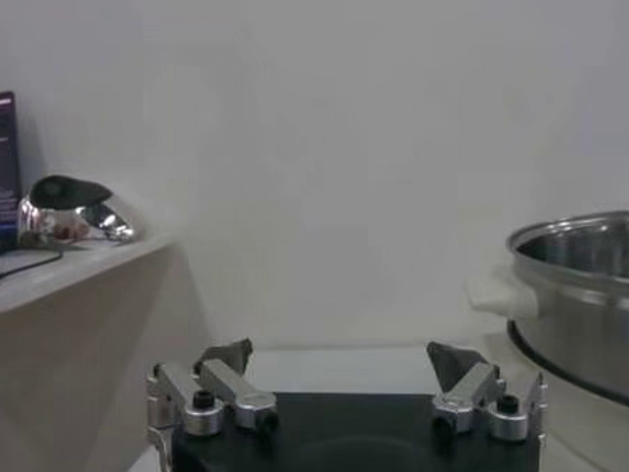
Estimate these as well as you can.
How far does the point at (134, 441) lie from the point of view of this shot?
Maybe 880mm.
the point at (594, 301) or the point at (475, 197) nearer to camera
The point at (594, 301) is closer to the camera.
I'm trying to figure out if the point at (96, 319) or the point at (496, 278) is closer to the camera. Which?
Pretty sure it's the point at (496, 278).
The point at (98, 114) is how far from the camera?
779mm or so.
Checking: how far is the point at (62, 351) from my camera right now?
The depth is 870mm.
